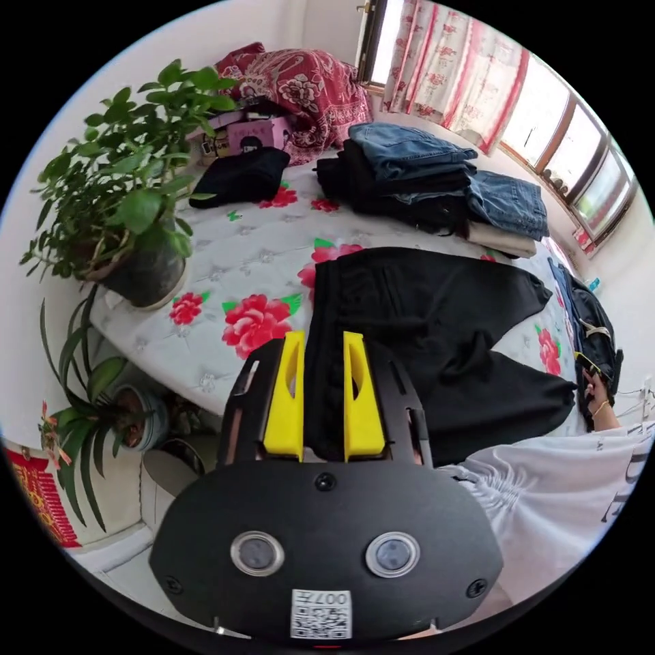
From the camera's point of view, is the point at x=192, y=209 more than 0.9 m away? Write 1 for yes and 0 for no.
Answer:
0
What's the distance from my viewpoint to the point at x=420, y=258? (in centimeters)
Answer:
about 44.0 cm
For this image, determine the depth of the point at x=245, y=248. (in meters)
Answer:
about 0.414 m
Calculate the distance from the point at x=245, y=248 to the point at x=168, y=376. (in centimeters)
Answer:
about 33.5 cm
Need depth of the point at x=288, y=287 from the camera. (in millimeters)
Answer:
about 383 mm
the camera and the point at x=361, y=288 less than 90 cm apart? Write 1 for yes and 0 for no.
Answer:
1
